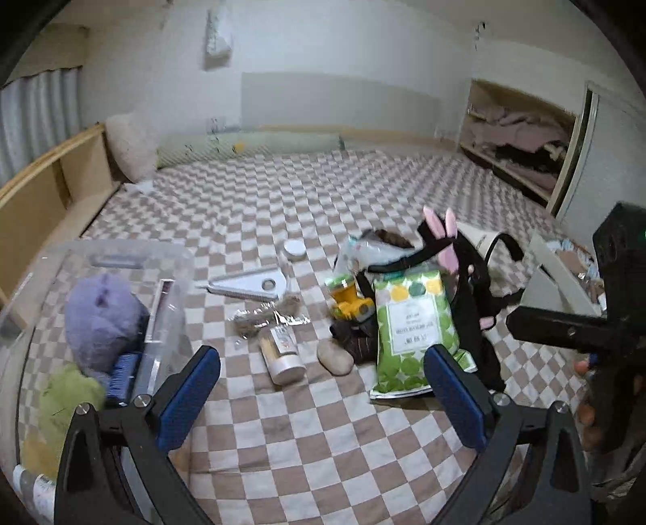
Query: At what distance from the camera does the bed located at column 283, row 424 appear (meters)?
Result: It's 0.284 m away.
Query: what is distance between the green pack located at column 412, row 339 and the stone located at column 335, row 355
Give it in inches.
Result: Around 4.6 in, point to point.
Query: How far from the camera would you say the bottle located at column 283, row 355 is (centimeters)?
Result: Maybe 32.5 cm.
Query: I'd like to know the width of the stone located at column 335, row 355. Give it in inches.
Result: It measures about 1.6 in.
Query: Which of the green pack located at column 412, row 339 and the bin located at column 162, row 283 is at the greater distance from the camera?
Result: That would be the green pack.
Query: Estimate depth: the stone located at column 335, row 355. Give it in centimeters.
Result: I'd say 35.6 cm.
